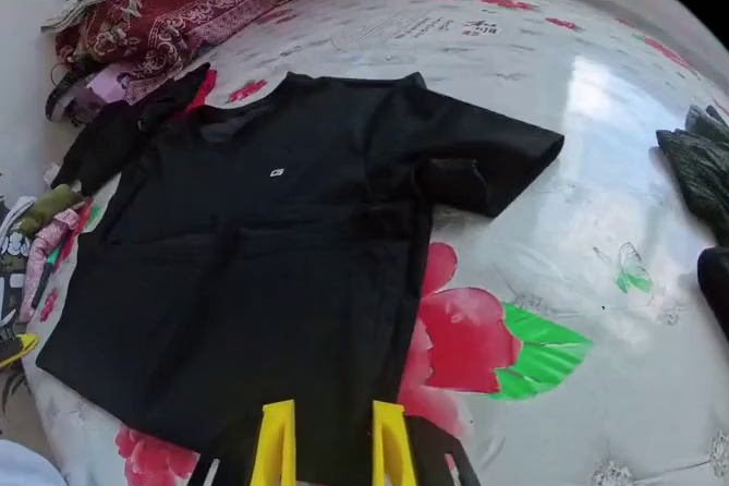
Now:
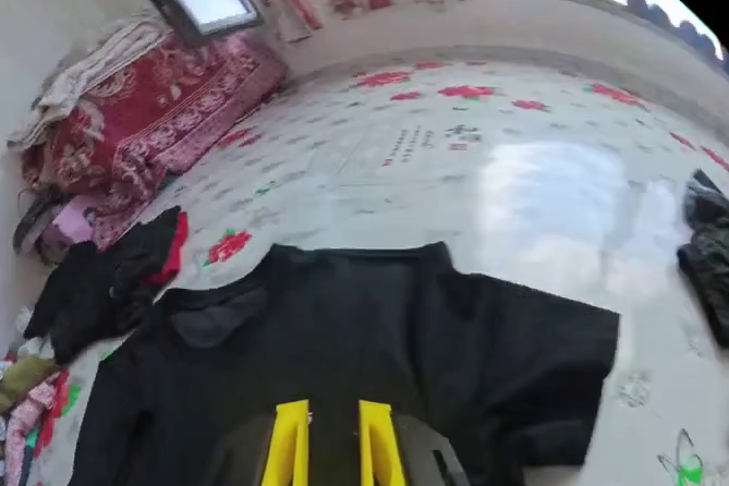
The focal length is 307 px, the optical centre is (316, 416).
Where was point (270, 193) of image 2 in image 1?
[293, 54]
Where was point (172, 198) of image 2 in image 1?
[205, 61]
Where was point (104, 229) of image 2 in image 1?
[136, 90]
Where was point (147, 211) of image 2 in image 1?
[180, 72]
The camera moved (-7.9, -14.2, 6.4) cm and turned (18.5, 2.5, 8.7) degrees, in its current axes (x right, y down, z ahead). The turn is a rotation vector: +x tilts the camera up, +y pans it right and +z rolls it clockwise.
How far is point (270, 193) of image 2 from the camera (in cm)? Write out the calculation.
Match in image 1: (293, 54)
Lens distortion: too large to triangulate
Depth ~ 50.0 cm
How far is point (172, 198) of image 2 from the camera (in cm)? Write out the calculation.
Match in image 1: (205, 61)
Lens distortion: too large to triangulate
Depth ~ 74.6 cm
